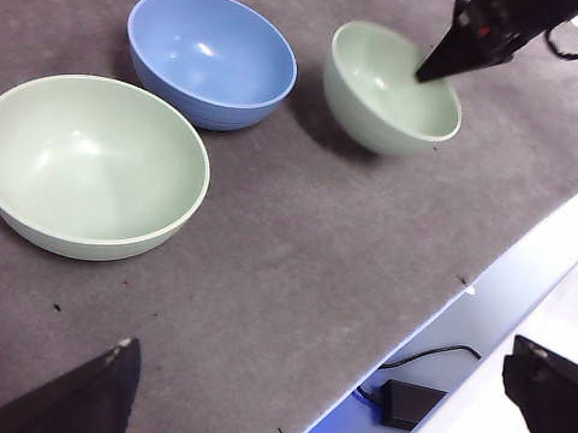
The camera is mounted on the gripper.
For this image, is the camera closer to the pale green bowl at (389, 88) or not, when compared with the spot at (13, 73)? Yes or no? No.
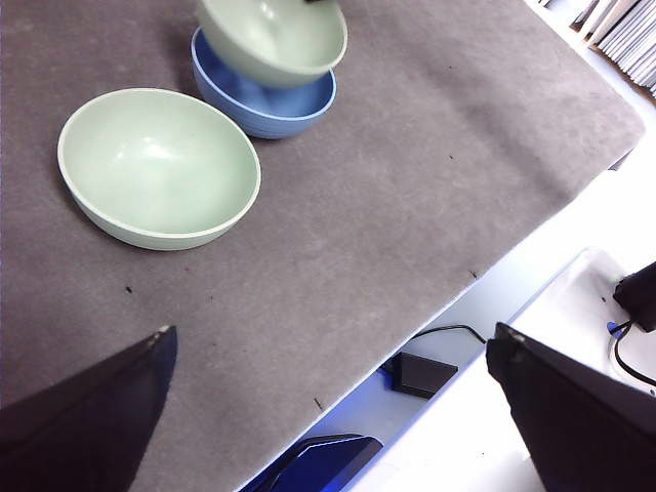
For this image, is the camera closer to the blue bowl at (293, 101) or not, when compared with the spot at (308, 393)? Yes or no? No.
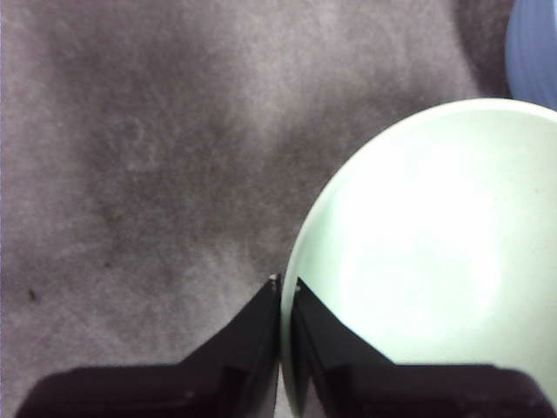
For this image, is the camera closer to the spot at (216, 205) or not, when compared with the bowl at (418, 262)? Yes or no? No.
